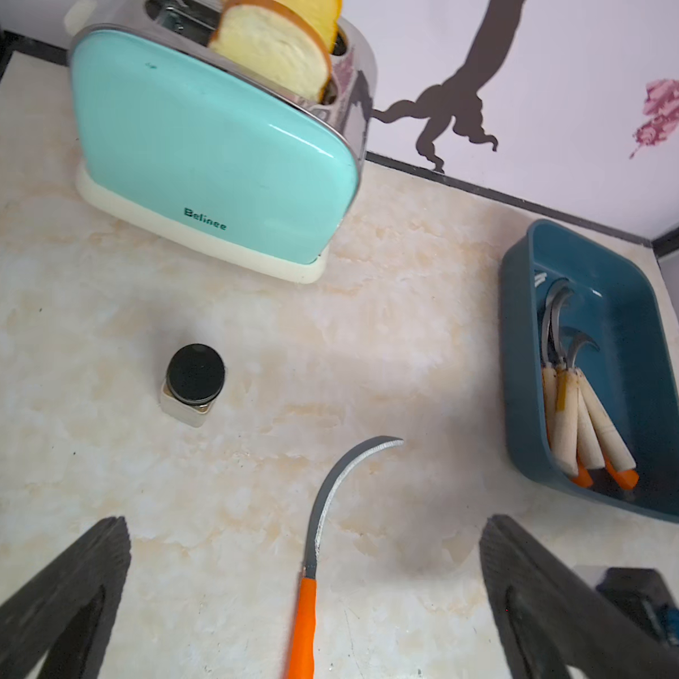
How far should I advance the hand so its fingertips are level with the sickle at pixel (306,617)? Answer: 126 millimeters
